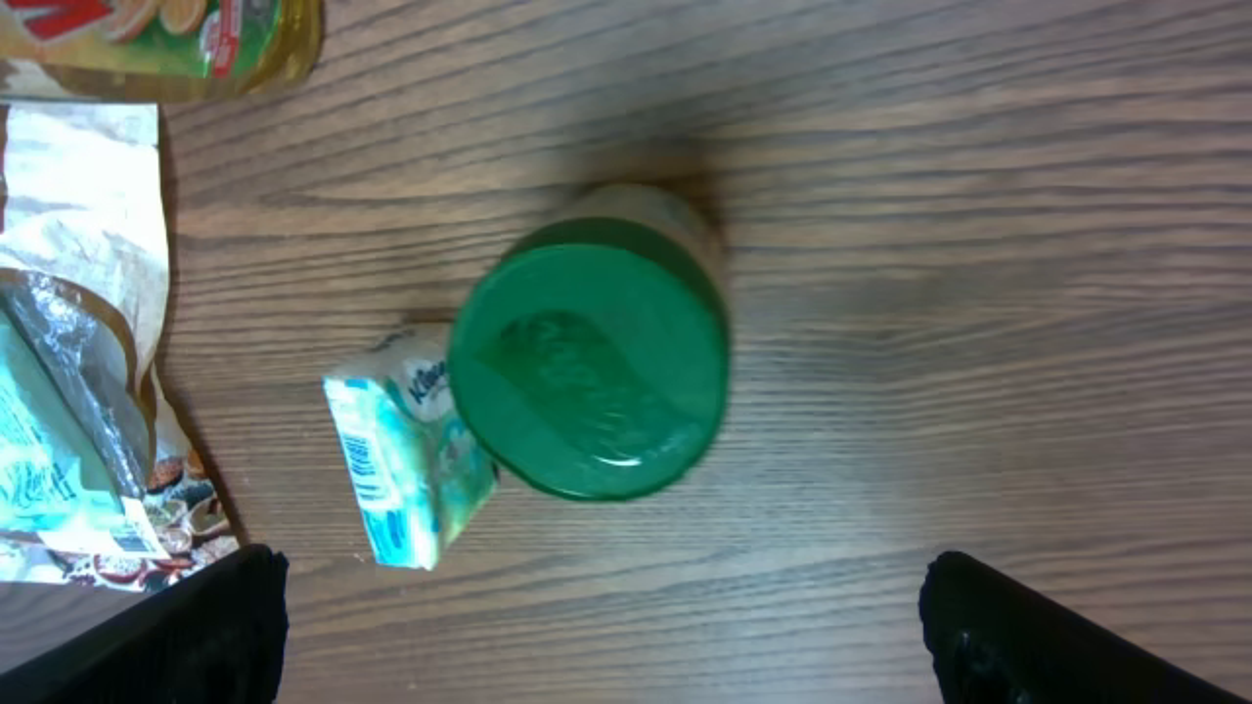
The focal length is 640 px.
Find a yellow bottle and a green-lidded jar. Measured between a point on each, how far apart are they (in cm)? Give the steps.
Yellow bottle: at (89, 49), depth ~ 14.3 cm
Green-lidded jar: at (589, 354), depth ~ 14.2 cm
Difference in the image plane ~ 13.3 cm
Depth difference = 14.3 - 14.2 = 0.1 cm
Total distance = sqrt(difference in the image plane**2 + depth difference**2) = sqrt(13.3**2 + 0.1**2) = 13.3 cm
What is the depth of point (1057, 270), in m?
0.198
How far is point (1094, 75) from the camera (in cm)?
17.7
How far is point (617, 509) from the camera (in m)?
0.258
